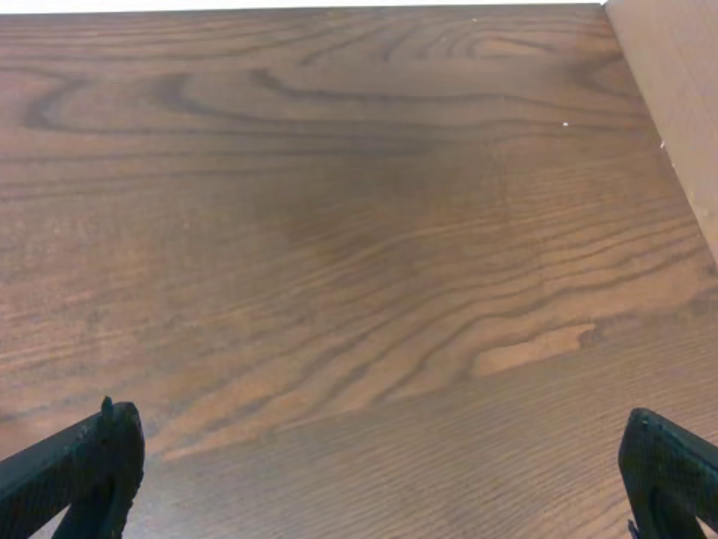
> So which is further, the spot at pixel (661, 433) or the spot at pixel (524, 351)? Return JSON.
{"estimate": "spot at pixel (524, 351)"}
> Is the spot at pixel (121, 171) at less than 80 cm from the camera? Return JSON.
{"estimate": true}
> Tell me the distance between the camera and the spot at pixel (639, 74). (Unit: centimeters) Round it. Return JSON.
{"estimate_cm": 50}
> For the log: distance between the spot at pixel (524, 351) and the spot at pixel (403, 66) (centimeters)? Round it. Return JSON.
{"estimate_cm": 28}
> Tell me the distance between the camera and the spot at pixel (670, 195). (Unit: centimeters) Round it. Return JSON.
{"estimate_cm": 47}
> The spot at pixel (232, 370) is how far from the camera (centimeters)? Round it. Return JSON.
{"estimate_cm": 34}
